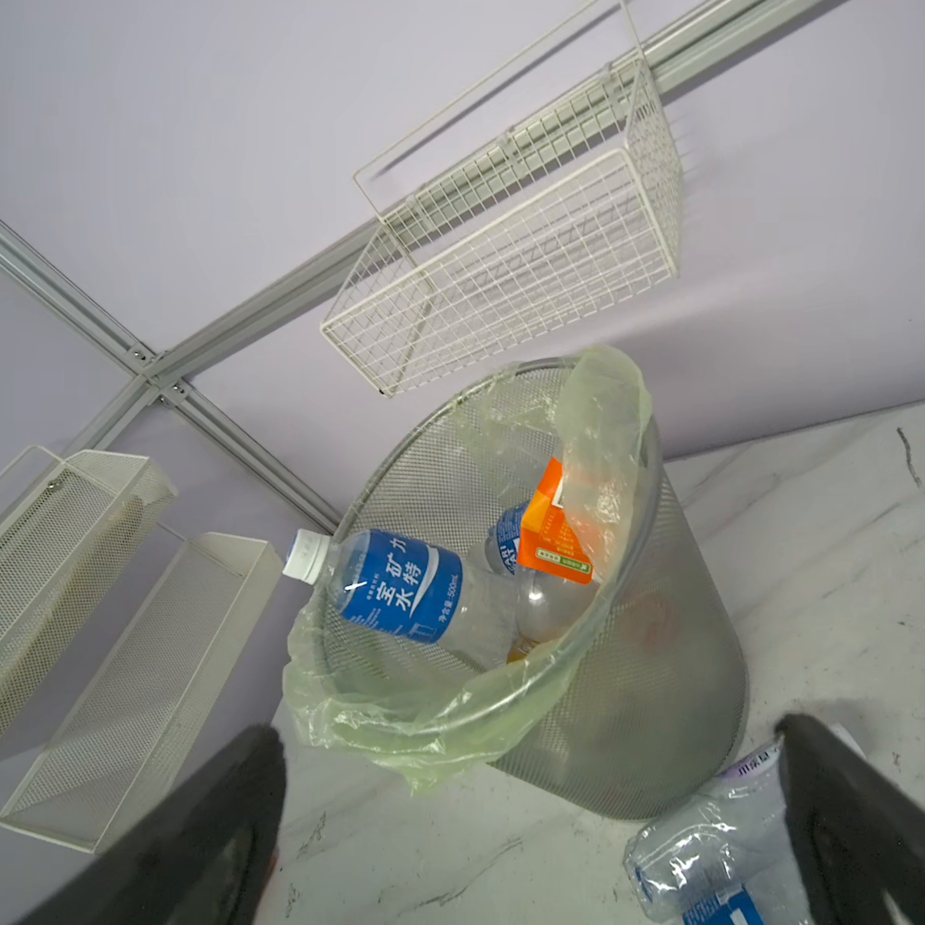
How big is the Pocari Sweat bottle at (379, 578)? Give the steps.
Actual size ≈ 17.0 cm
Edges: (292, 548), (516, 627)
Size in pixels = √((516 − 292)² + (627 − 548)²) = 238 px
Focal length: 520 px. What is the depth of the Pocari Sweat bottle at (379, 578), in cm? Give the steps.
Distance = focal length × actual size / size in pixels = 520 × 17.0 / 238 = 37.1 cm
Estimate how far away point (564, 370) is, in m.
0.39
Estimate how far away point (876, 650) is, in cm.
41.8
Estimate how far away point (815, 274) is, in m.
0.48
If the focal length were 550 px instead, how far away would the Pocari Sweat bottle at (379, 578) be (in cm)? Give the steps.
Distance = focal length × actual size / size in pixels = 550 × 17.0 / 238 = 39.3 cm
